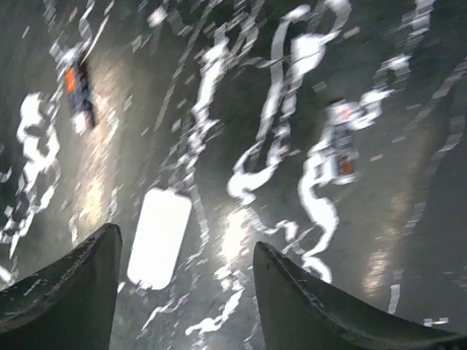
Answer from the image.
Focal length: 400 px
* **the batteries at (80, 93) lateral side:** Left.
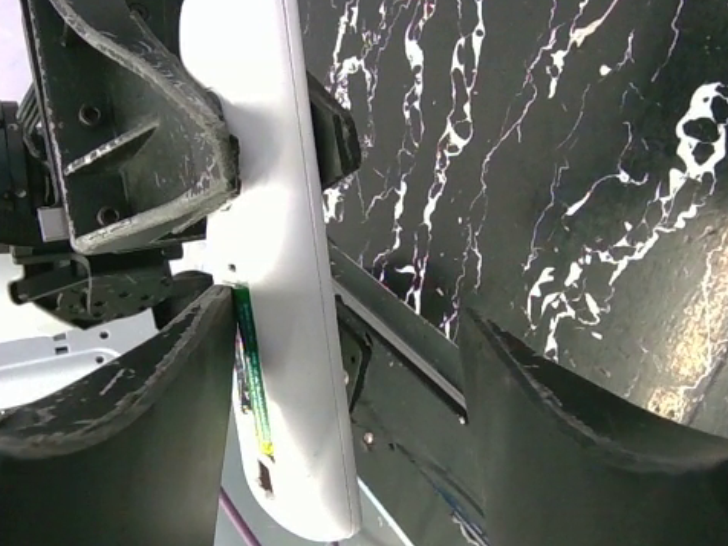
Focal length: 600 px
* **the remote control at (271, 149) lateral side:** Left.
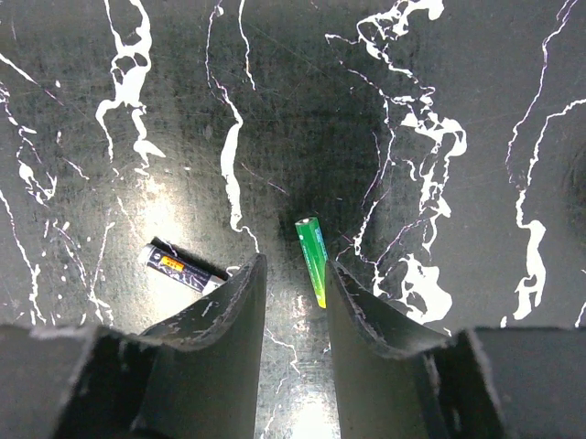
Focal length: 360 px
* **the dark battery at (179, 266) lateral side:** Left.
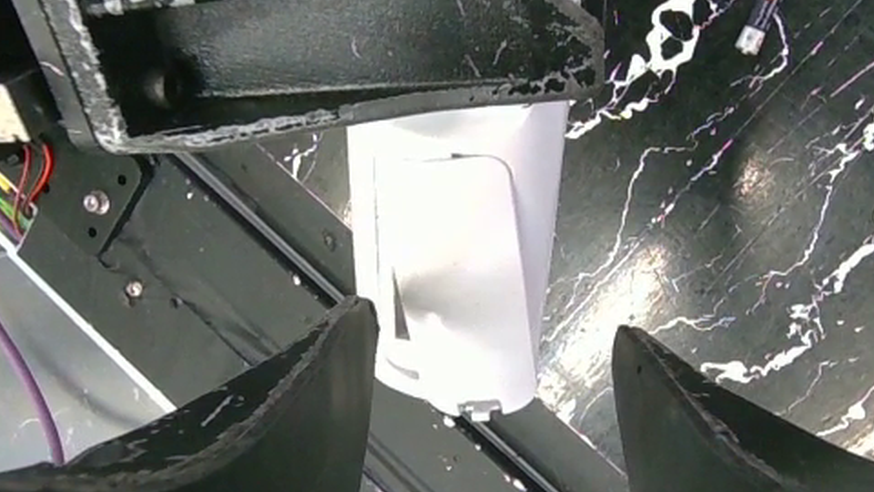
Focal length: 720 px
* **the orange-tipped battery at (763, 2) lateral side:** Right.
